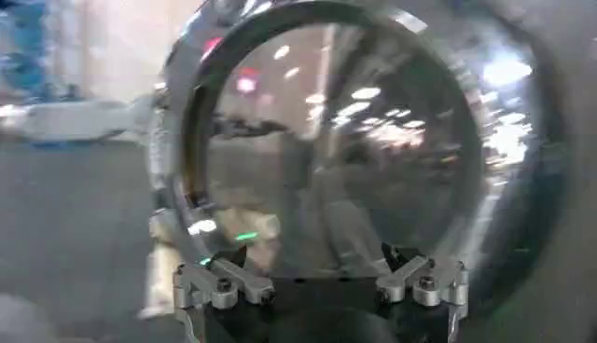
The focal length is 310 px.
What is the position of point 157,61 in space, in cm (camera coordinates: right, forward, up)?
(-148.6, 312.6, 119.1)

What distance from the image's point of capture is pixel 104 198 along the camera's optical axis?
1.549m

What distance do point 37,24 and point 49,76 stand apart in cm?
42.6

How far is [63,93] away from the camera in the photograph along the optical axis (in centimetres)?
287.3

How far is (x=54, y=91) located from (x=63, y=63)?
275 mm

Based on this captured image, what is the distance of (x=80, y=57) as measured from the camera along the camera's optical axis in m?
2.846

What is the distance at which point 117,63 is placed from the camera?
298.4 centimetres

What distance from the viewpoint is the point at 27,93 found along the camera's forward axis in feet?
8.401

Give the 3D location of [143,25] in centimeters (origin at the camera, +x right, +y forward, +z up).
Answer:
(-155.5, 297.1, 148.5)

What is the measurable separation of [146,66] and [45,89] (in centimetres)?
88.7

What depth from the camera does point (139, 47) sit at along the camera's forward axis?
118.75 inches

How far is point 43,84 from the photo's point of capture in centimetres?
259.4

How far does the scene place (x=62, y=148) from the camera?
2.410 meters

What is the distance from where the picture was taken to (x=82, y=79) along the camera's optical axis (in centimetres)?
290.8

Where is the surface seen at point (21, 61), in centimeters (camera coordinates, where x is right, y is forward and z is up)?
(-230.3, 248.7, 95.0)
